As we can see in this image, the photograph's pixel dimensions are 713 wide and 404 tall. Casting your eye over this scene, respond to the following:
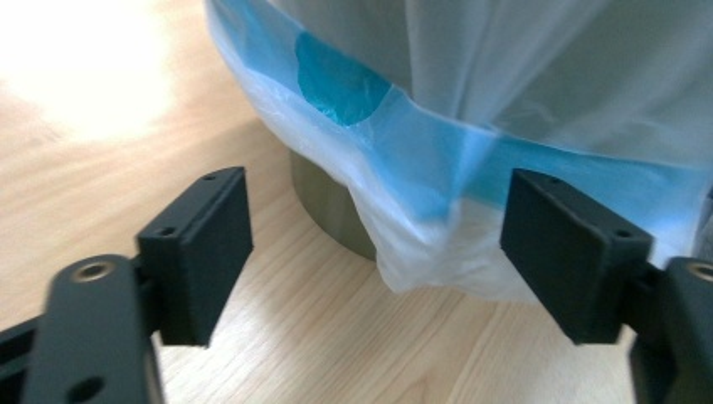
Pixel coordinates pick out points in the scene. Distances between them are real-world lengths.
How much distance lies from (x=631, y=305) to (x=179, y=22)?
38.0 centimetres

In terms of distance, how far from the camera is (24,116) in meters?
0.236

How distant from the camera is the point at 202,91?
0.909 ft

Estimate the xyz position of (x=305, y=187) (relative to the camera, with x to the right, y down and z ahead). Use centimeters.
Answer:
(-2.9, -0.8, 21.1)

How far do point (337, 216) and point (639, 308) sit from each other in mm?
143

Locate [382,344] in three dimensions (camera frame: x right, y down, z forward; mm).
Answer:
(13, 73, 186)

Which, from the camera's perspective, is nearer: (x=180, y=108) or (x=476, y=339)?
(x=476, y=339)

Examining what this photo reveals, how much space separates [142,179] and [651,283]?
0.800ft

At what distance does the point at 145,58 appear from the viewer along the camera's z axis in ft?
0.952

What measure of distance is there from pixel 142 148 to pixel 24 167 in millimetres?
63

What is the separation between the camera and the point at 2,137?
22.4 cm

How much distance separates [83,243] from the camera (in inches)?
7.59

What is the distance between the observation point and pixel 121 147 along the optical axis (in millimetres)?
234

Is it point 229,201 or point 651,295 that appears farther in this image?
point 229,201

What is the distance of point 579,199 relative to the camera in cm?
8.8

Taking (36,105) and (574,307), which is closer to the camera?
(574,307)

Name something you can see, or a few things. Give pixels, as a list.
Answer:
- blue hem [438, 169]

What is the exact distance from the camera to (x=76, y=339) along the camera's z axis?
0.181ft
